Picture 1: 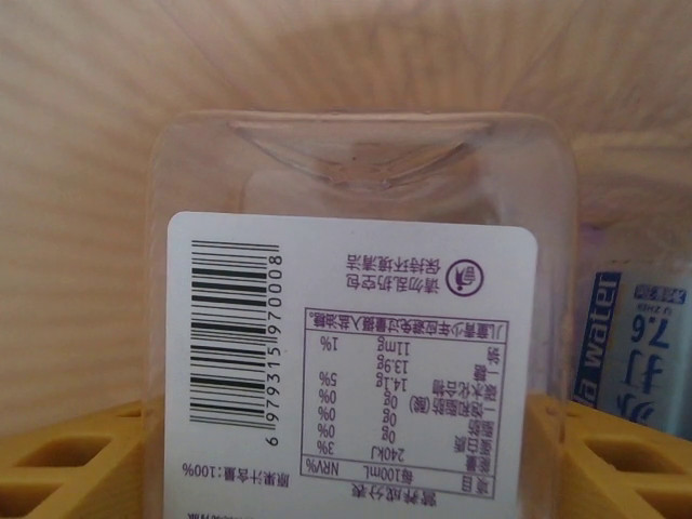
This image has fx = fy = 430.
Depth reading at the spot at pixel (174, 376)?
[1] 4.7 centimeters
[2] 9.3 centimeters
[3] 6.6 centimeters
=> [3] 6.6 centimeters
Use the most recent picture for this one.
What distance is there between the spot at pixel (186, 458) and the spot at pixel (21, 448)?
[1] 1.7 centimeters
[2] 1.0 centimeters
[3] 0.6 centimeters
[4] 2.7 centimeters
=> [4] 2.7 centimeters
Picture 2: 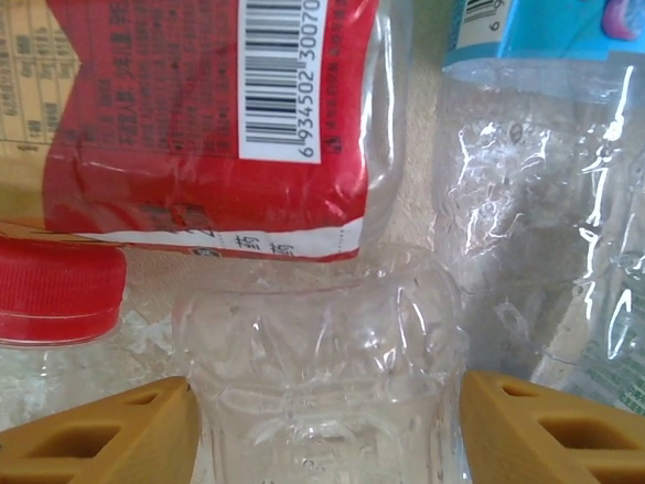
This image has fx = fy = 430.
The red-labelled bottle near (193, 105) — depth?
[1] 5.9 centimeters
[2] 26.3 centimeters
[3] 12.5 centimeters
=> [1] 5.9 centimeters
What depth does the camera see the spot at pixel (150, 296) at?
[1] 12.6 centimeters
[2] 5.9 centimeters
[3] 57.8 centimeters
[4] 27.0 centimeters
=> [1] 12.6 centimeters
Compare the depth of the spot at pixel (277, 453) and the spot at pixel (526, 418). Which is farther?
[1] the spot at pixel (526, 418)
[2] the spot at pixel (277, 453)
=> [2] the spot at pixel (277, 453)
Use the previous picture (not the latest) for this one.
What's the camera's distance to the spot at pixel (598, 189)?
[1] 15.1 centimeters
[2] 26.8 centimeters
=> [1] 15.1 centimeters
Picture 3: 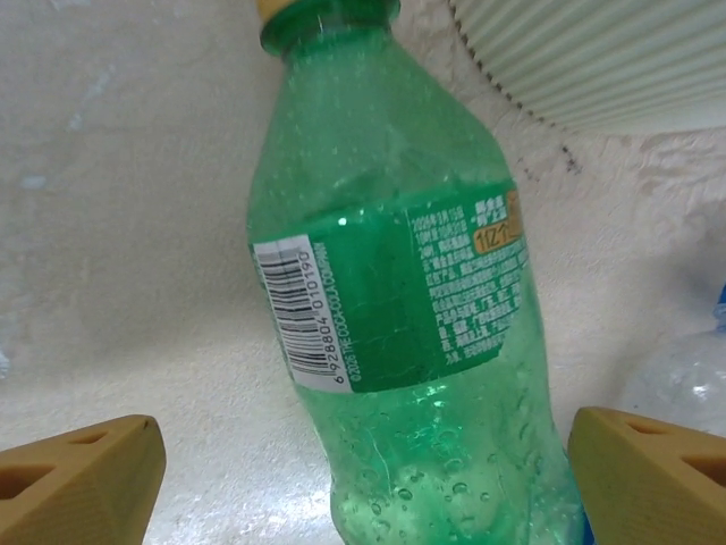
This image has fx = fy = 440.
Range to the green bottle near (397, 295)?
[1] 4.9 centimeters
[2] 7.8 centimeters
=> [2] 7.8 centimeters
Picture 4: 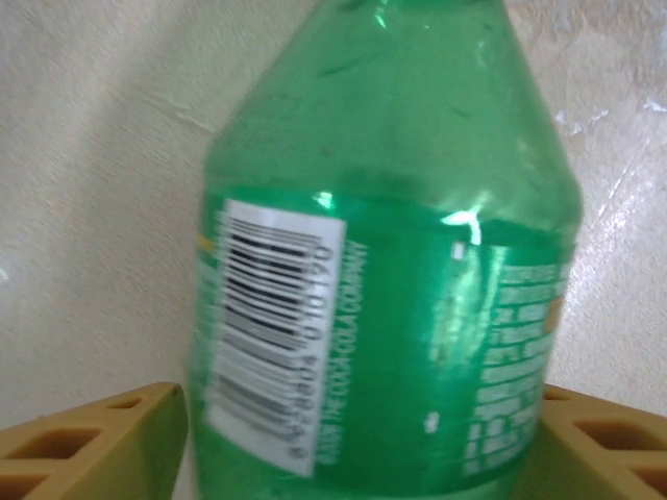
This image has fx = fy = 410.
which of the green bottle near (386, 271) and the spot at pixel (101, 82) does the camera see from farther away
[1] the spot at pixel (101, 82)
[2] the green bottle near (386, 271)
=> [1] the spot at pixel (101, 82)
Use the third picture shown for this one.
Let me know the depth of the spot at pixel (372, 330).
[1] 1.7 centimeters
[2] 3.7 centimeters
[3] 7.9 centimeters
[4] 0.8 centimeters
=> [3] 7.9 centimeters
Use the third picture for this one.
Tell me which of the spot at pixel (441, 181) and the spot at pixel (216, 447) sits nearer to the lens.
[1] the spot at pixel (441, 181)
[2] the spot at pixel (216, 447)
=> [1] the spot at pixel (441, 181)
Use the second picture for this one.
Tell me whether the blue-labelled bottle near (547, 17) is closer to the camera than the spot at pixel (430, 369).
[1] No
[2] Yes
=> [2] Yes
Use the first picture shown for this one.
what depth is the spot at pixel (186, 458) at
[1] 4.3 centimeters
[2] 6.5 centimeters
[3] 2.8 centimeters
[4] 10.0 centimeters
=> [2] 6.5 centimeters
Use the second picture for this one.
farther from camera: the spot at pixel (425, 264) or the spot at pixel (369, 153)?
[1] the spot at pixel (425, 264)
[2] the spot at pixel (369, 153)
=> [1] the spot at pixel (425, 264)
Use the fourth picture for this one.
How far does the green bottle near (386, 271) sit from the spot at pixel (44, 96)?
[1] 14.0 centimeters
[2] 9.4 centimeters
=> [2] 9.4 centimeters
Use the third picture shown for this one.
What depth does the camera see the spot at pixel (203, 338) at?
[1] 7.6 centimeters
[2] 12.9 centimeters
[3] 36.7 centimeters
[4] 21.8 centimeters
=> [2] 12.9 centimeters
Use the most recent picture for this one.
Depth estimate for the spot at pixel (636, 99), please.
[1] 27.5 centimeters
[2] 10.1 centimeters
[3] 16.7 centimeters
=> [2] 10.1 centimeters
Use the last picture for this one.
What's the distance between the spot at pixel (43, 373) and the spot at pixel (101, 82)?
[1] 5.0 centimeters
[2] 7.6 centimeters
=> [2] 7.6 centimeters
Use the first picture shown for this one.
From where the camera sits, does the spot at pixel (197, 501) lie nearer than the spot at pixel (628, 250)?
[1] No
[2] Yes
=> [2] Yes
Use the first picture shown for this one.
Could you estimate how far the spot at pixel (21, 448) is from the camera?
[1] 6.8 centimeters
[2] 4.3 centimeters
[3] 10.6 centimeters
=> [1] 6.8 centimeters
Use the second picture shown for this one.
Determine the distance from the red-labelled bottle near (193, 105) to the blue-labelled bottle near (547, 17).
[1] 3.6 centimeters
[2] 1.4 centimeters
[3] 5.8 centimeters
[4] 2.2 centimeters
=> [3] 5.8 centimeters
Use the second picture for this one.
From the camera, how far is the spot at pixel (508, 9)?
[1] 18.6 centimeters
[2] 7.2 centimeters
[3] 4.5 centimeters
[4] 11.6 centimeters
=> [2] 7.2 centimeters
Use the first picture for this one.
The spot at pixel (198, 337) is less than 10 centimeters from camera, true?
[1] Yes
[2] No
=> [1] Yes
